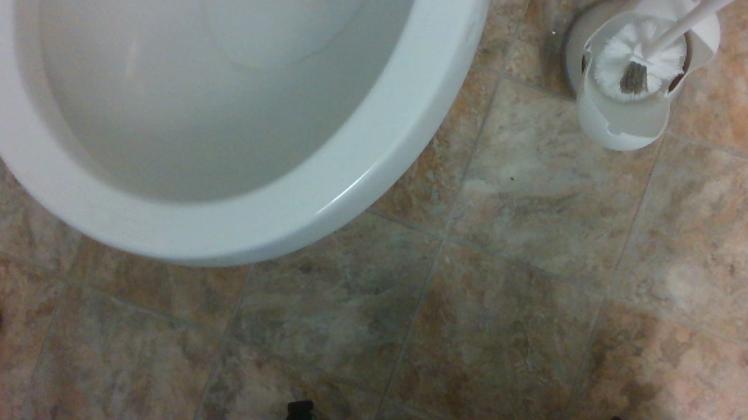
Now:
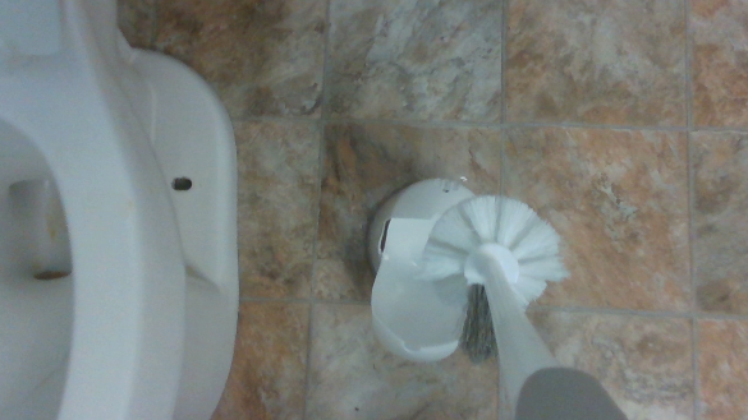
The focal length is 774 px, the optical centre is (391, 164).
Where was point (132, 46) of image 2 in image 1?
out of view
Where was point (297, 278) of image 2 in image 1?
[494, 51]
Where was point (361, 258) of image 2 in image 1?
[556, 50]
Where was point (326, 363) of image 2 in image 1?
[497, 132]
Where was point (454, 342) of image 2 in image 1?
[652, 136]
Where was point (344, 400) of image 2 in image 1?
[504, 167]
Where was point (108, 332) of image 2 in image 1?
[447, 10]
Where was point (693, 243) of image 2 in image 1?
out of view
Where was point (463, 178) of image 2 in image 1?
hidden
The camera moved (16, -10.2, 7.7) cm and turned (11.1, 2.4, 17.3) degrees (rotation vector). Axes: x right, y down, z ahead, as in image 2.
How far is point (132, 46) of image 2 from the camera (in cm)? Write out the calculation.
Same point in image 1: out of view, so can't triangulate
Depth ≈ 86.7 cm
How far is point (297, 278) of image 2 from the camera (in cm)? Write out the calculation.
Same point in image 1: (494, 51)
Lens distortion: small
Corrected for the turn = (494, 51) rotated by (-11.1, -2.4, -17.3) degrees = (445, 179)
Shift in x = 445 − 297 = 148 px
Pixels from centre = 445 − 391 = 54 px
Depth = (focal length × move right − pixels from centre × move ahead) / shift = (774 × 16 − 54 × 7.7) / 148 = (12384 − 415.8) / 148 = 11968.2 / 148 = 80.9 cm
